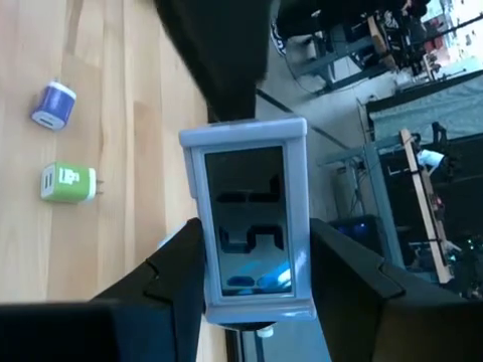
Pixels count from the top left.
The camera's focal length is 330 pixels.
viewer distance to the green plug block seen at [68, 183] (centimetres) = 29.6
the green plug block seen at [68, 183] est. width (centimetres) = 4.9
